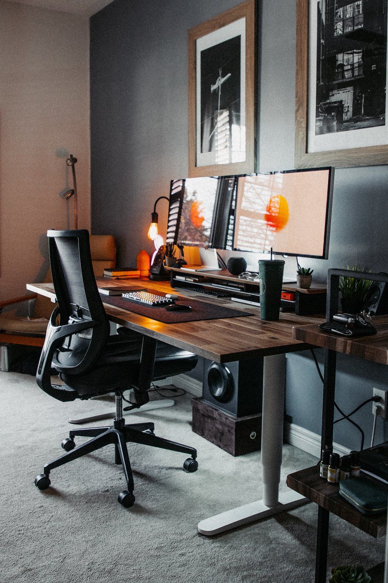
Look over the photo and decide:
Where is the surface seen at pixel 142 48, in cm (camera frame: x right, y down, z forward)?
(-38, -178, 385)

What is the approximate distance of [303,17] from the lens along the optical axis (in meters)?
2.42

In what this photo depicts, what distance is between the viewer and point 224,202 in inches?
105

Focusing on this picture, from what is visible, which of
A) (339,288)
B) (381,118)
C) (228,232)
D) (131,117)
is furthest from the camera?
(131,117)

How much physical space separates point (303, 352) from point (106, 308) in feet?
3.28

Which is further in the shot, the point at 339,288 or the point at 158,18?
the point at 158,18

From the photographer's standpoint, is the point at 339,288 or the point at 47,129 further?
the point at 47,129

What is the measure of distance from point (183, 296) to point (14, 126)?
2.66 m

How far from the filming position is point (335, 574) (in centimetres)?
147

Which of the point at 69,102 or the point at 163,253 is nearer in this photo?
the point at 163,253

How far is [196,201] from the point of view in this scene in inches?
114

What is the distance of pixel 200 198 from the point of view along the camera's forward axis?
113 inches

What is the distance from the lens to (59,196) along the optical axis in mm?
4703

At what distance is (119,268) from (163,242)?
338 millimetres

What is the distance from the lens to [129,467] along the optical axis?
2.27m

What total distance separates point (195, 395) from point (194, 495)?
120cm

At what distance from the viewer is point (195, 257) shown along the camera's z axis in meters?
3.29

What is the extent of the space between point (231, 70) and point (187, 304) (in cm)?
139

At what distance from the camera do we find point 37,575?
5.80ft

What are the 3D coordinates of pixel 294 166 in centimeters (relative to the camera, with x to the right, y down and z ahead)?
(49, -60, 257)

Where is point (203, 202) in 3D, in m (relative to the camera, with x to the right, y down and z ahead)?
(0.05, -0.48, 2.84)

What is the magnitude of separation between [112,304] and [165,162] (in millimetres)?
1545

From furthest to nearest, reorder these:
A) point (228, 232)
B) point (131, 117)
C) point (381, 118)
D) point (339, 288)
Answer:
1. point (131, 117)
2. point (228, 232)
3. point (381, 118)
4. point (339, 288)
